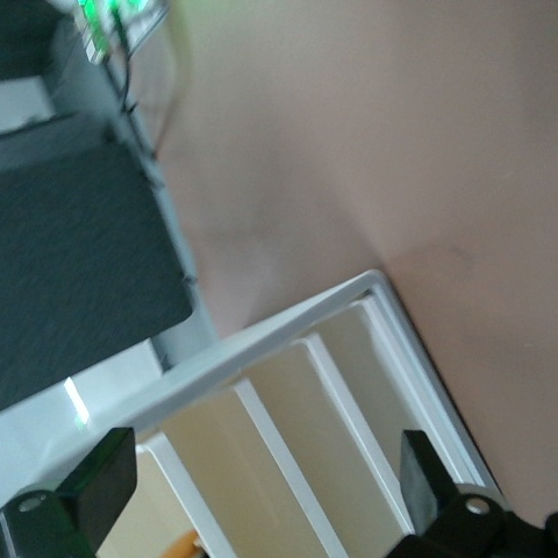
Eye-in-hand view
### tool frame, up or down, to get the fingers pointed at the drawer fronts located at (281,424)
down

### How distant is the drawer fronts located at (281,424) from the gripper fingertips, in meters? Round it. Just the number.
0.17

